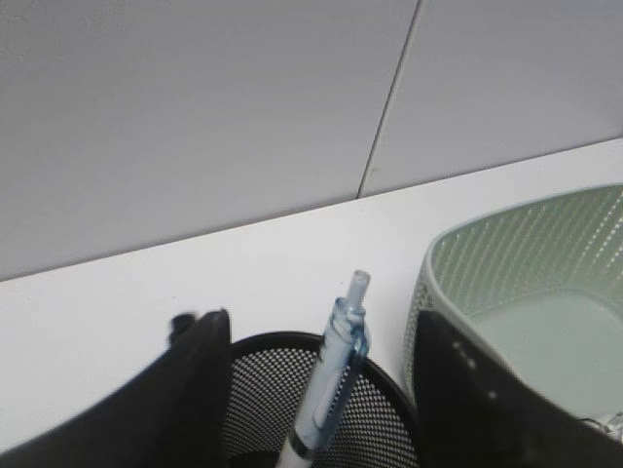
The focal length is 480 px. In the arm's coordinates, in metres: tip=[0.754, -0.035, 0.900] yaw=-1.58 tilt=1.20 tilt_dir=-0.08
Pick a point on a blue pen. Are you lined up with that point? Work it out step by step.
Blue pen: pixel (336, 386)
Where the gripper would land if lowered straight down: (288, 447)
Gap right in the image ≈ 0.013 m
Gap up in the image ≈ 0.014 m
Image right, in the arm's axes = (cos(yaw), sin(yaw)) = (cos(-1.58), sin(-1.58)) = (-0.009, -1.000)
Image up, in the arm's axes = (-sin(yaw), cos(yaw)) = (1.000, -0.009)
Move = gap right * image right + gap up * image up = 0.013 * (-0.009, -1.000) + 0.014 * (1.000, -0.009) = (0.014, -0.013) m
Target = tip + move = (0.754, -0.035) + (0.014, -0.013) = (0.768, -0.048) m
Length of the move = sqrt(0.014^2 + (-0.013)^2) = 0.019 m
Lined up (within 0.02 m)? 0.019 < 0.02, so yes
